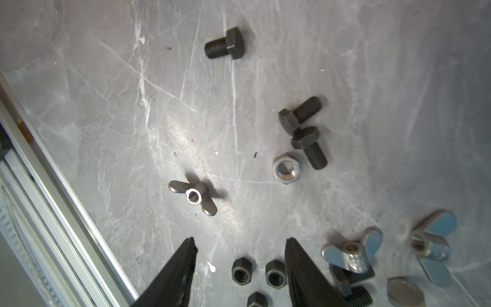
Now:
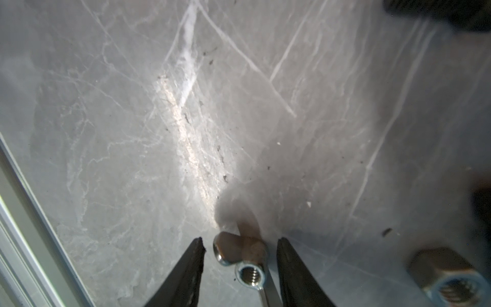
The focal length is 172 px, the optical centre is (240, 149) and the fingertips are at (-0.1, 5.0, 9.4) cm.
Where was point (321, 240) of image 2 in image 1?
[229, 171]
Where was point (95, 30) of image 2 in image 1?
[102, 101]
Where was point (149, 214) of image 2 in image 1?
[143, 189]
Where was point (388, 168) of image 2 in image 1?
[242, 122]
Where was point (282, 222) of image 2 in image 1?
[208, 168]
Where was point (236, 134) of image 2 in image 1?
[173, 129]
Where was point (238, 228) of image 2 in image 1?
[187, 180]
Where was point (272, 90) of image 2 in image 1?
[182, 103]
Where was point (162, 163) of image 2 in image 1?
[143, 156]
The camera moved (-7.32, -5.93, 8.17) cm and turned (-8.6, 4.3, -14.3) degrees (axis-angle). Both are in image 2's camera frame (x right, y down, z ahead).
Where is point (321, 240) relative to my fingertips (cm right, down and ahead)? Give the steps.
In image 1: (229, 171)
Lens distortion: small
Corrected for the turn = (229, 171) rotated by (8.6, -4.3, 14.3) degrees = (214, 140)
Disparity in x = 214 - 321 = -107 px
Pixels from centre = 214 - 240 = -26 px
Depth = (focal length * move right - pixels from centre * move ahead) / disparity = (172 * (-7.32) - (-26) * 8.17) / (-107) = (-1259.04 - (-212.42)) / (-107) = -1046.62 / (-107) = 9.8 cm
Right of the camera ~ 4.7 cm
Down from the camera ~ 4.9 cm
Offset = (right, down, depth) - fingertips = (4.7, 4.9, 9.8) - (-0.1, 5.0, 9.4) = (4.8, -0.1, 0.4) cm
Between the fingers? maybe
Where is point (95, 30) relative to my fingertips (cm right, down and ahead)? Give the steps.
In image 1: (102, 101)
Lens distortion: small
Corrected for the turn = (102, 101) rotated by (8.6, -4.3, 14.3) degrees = (90, 27)
Disparity in x = 90 - 95 = -5 px, too small to triangulate
Depth ~ 9.6 cm
Right of the camera ~ -8.1 cm
Down from the camera ~ -6.2 cm
Offset = (right, down, depth) - fingertips = (-8.1, -6.2, 9.6) - (-0.1, 5.0, 9.4) = (-8.0, -11.2, 0.2) cm
Between the fingers? no
